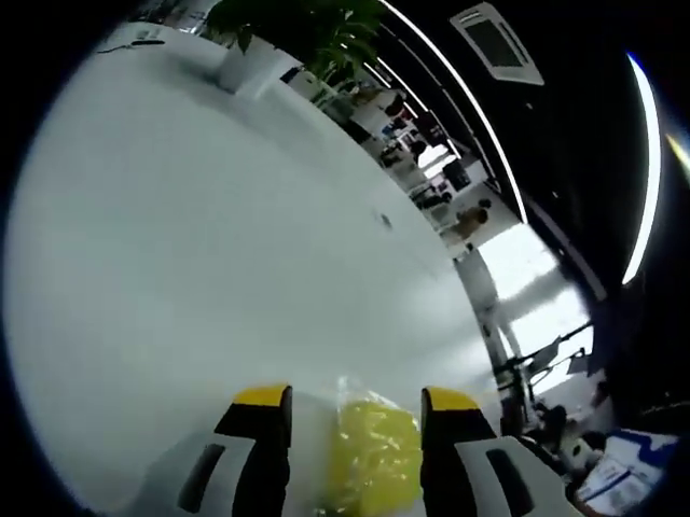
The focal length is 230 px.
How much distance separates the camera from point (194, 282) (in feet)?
0.403

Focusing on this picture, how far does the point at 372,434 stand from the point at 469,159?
21.614ft

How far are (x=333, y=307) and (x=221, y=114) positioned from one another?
1.040ft

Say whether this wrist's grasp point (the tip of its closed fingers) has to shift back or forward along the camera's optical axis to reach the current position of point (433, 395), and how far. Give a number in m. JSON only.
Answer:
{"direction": "back", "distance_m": 0.036}

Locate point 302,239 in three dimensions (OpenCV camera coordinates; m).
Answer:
(-0.058, -0.043, 0.238)

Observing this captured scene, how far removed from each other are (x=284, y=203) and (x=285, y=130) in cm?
22.7

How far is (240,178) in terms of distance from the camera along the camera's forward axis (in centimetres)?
20.3

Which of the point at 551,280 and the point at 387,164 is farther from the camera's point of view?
the point at 551,280

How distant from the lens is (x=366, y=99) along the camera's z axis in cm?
204.3

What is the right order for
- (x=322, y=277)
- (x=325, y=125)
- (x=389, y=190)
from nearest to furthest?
(x=322, y=277), (x=325, y=125), (x=389, y=190)

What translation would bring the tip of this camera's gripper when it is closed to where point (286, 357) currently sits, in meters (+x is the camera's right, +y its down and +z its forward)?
(-0.048, 0.006, 0.029)

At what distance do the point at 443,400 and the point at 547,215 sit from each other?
5.052 meters

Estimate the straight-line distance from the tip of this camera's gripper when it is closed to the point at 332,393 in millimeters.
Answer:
62

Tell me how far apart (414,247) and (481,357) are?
45.6 cm

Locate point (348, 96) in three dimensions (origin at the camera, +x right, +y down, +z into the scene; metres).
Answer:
(-0.099, -2.350, 2.219)

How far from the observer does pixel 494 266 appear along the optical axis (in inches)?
173.32

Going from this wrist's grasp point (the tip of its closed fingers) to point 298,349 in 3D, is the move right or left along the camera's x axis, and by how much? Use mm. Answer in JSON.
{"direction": "left", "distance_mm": 42}

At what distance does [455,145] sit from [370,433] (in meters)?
7.125

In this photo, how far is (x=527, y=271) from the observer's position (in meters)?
3.806

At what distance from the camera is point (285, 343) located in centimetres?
16.0

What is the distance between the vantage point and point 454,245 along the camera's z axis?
3250mm

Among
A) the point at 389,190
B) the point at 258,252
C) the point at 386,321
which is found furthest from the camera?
the point at 389,190

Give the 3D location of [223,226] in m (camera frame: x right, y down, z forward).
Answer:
(-0.110, -0.044, 0.162)

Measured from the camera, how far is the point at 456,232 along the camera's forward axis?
3.172 m

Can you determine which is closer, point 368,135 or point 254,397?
point 254,397

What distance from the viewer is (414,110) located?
15.081ft
